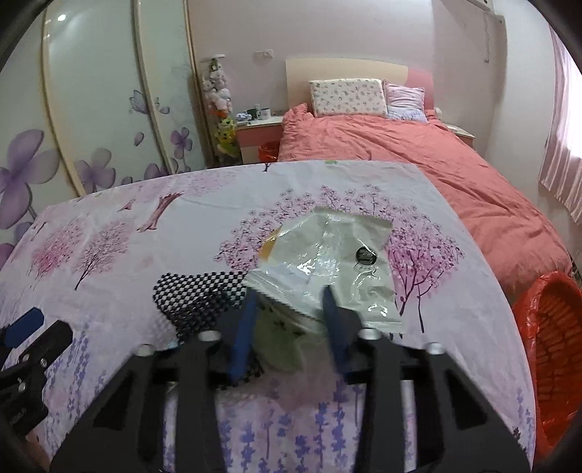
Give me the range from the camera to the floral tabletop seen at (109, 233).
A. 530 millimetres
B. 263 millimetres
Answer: B. 263 millimetres
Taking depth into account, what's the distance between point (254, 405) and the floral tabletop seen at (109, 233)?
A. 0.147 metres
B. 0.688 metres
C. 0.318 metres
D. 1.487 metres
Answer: C. 0.318 metres
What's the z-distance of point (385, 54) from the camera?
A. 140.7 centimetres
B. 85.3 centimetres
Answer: A. 140.7 centimetres
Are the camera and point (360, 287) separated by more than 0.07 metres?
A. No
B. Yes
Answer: B. Yes
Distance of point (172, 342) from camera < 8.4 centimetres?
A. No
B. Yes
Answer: A. No
